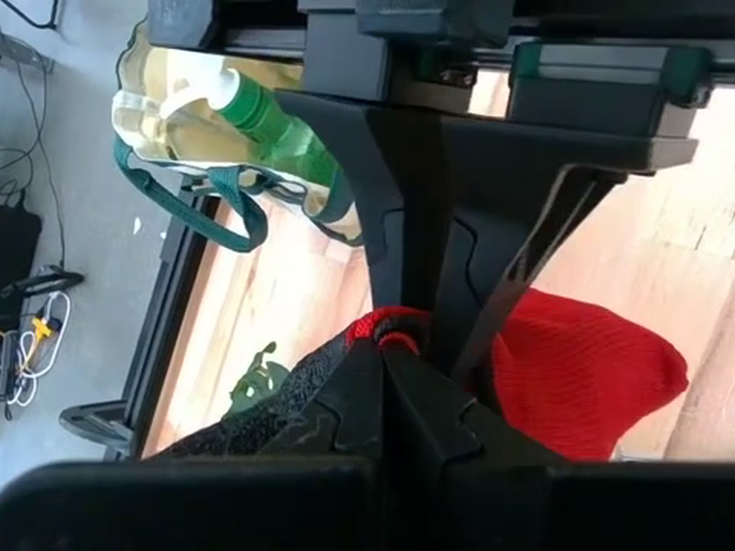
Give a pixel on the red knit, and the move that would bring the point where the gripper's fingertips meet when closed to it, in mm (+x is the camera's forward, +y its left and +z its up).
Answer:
(380, 325), offset (2, 0, 9)

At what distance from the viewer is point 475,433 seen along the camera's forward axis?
0.066 metres

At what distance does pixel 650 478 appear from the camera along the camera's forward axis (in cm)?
3.6

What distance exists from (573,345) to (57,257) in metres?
2.344

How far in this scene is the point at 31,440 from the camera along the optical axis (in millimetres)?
1985

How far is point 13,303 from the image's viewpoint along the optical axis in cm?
204.2

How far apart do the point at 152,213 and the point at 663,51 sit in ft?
6.223

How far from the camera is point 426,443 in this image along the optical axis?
6.7 cm

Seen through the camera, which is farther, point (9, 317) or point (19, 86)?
point (19, 86)

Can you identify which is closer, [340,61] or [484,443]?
[484,443]

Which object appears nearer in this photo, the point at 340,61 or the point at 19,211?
the point at 340,61

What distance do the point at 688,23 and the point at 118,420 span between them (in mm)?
527

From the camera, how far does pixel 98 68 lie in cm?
205.3

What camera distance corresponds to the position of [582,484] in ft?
0.118

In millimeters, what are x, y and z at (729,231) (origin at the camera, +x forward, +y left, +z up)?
(278, -194, 23)

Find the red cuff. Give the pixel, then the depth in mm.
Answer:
(591, 384), 136 mm

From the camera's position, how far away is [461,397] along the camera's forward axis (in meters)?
0.077

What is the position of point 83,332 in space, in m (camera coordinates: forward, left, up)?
(1.892, 1.133, -0.228)

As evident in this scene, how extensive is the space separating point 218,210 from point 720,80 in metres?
0.430
